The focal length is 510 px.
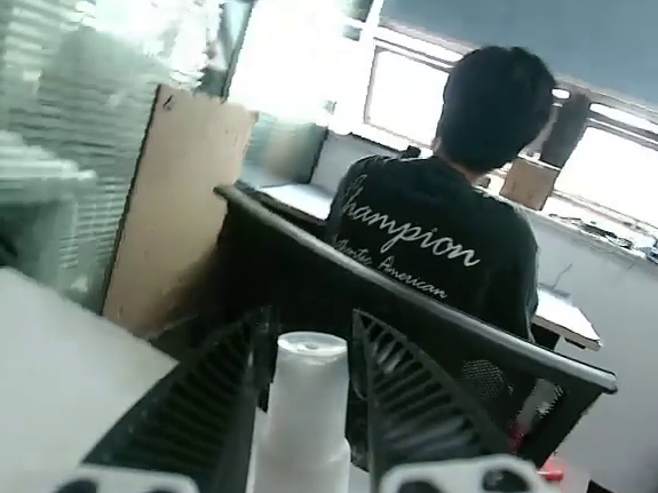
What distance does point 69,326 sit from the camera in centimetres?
56.2

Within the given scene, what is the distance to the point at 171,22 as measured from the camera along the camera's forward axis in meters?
1.041

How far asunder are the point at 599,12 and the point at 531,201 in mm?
702

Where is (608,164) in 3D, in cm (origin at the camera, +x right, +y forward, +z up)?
(104.8, 195.5, 30.9)

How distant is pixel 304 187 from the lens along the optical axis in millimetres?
2172

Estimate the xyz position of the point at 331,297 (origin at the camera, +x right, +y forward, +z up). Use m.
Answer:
(0.003, 0.618, -0.062)

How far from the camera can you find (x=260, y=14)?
1.320m

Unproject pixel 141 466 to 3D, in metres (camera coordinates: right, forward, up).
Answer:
(-0.030, 0.081, -0.035)

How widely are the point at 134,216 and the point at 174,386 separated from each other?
3.778ft

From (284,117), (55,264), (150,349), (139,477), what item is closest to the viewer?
(139,477)

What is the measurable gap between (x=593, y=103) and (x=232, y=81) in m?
1.321

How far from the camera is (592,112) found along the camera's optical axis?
6.221ft

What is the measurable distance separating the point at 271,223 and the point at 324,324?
0.461 feet

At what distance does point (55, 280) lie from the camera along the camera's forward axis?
1067 millimetres

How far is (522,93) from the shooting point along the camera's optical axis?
3.030 ft

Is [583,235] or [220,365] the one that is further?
[583,235]

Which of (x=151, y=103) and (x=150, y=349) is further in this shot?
(x=151, y=103)

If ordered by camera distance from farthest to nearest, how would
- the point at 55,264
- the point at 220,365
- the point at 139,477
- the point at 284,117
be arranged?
1. the point at 284,117
2. the point at 55,264
3. the point at 220,365
4. the point at 139,477

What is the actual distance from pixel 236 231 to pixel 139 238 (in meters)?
0.669

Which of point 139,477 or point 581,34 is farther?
point 581,34

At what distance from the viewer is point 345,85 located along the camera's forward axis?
84.42 inches

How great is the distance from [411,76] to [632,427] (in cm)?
158.9

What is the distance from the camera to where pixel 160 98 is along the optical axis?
108.0cm
